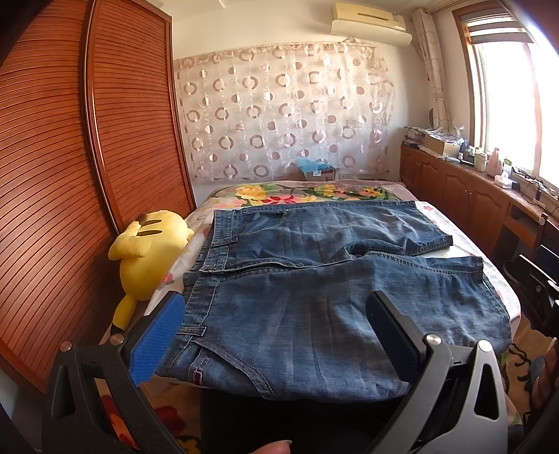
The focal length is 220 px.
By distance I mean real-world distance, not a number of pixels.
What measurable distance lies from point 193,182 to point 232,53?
1487 mm

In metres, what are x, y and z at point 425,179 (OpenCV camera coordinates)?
(1.429, -0.532, 1.620)

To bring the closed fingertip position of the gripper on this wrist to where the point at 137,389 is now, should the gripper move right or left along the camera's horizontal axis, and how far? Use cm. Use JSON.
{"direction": "left", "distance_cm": 4.0}

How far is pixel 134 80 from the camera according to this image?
65.9cm

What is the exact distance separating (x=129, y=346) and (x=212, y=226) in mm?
468

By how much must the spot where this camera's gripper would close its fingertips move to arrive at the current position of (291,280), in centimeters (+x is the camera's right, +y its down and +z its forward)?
(2.6, 3.0, 17.5)

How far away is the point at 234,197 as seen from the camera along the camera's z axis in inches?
54.44

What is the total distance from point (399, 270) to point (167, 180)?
1176 mm

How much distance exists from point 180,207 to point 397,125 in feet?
7.369

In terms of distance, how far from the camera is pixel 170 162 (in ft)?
3.629

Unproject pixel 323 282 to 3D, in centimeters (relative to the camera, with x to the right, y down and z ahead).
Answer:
(6.9, 6.4, 29.0)

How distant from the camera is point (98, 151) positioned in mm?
546

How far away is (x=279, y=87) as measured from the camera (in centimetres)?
174.3

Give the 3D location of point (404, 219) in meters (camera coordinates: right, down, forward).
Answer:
(0.317, -0.040, 0.457)

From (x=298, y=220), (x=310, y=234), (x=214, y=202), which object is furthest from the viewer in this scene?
(x=214, y=202)

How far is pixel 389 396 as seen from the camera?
0.147m

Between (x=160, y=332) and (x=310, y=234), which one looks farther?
(x=310, y=234)

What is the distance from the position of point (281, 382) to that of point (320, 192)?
1313 millimetres

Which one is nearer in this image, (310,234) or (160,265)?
(310,234)

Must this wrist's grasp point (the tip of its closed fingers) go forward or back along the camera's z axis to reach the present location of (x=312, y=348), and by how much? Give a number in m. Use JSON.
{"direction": "forward", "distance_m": 0.091}

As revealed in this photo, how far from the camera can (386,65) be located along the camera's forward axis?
4.909 ft

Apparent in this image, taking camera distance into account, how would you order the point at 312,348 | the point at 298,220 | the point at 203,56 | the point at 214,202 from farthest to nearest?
the point at 203,56 > the point at 214,202 > the point at 298,220 > the point at 312,348

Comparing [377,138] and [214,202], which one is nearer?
[214,202]

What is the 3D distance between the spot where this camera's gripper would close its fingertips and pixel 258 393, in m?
0.127

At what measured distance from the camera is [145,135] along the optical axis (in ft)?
2.741

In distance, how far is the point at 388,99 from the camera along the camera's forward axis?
1.690 meters

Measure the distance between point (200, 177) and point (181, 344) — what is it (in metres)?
2.253
